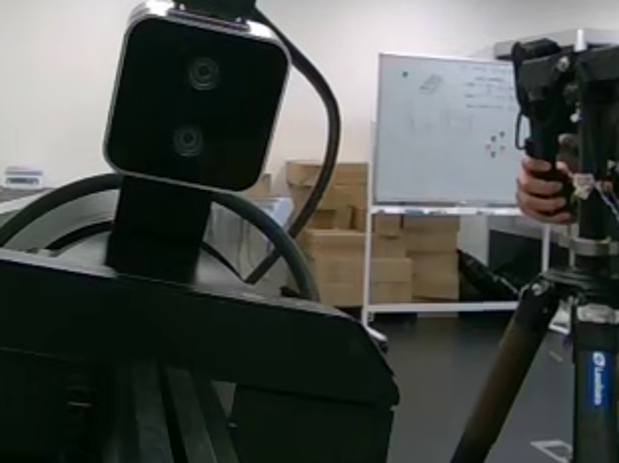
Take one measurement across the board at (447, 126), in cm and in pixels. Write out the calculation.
Physical size ≈ 91.4 cm
Edge pixels: (447, 58), (447, 204)
Apparent size = 204 - 58 = 146 px
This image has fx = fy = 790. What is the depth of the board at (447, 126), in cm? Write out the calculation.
Distance from the camera = focal length × physical size / apparent size = 790 × 91.4 / 146 = 494.6 cm
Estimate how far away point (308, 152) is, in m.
5.63
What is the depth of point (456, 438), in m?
3.21
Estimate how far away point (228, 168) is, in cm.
19.5
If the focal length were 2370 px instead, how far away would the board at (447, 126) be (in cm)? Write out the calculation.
Distance from the camera = focal length × physical size / apparent size = 2370 × 91.4 / 146 = 1483.7 cm
